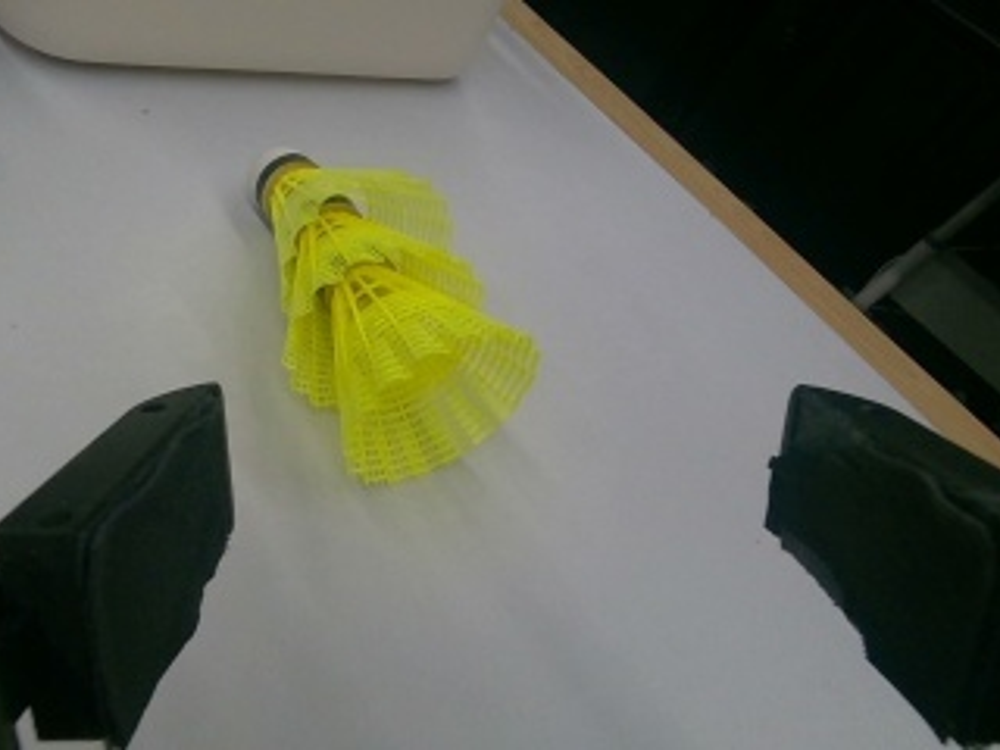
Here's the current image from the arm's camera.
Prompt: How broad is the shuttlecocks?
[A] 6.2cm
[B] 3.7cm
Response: [A]

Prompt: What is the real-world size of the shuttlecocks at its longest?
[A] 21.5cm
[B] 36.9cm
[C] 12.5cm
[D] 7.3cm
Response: [C]

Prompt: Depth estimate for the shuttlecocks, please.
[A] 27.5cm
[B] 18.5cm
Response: [B]

